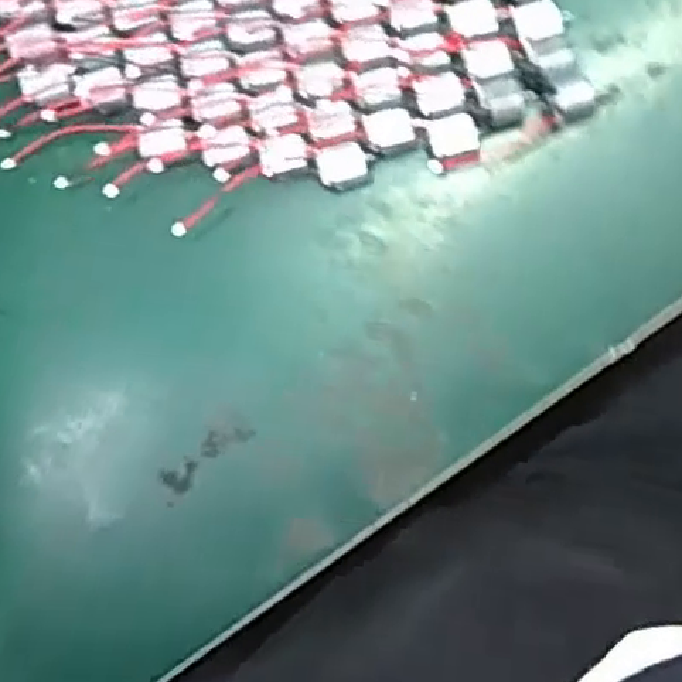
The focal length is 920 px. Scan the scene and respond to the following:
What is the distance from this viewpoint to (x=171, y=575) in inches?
17.06

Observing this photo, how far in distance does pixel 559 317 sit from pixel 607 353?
2.6 cm

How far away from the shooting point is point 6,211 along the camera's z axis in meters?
0.439

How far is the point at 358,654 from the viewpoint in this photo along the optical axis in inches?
15.54

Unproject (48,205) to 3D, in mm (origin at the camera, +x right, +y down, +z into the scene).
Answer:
(-128, -62, 430)

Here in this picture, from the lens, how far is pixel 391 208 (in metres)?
0.399

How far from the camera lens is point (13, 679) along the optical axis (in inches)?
18.39

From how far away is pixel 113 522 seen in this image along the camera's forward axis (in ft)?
1.453

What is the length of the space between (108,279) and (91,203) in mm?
34

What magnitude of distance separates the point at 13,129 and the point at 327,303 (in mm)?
162

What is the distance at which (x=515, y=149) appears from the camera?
0.389 m

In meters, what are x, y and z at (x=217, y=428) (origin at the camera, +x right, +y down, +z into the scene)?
(-0.051, 0.035, 0.424)

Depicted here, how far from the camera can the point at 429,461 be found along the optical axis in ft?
1.345

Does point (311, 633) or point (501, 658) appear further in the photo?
point (311, 633)

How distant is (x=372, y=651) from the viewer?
0.395 metres

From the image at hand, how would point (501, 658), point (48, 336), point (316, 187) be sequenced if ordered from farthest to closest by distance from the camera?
1. point (48, 336)
2. point (316, 187)
3. point (501, 658)

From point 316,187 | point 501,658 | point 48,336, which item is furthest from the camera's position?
point 48,336

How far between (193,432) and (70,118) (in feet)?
0.485

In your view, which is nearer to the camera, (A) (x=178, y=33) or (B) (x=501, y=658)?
(B) (x=501, y=658)

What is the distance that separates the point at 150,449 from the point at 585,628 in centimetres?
19.7

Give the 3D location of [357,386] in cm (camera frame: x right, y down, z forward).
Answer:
(0.8, 1.8, 41.3)

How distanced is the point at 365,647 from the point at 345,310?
13.4 centimetres

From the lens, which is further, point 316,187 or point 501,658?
point 316,187
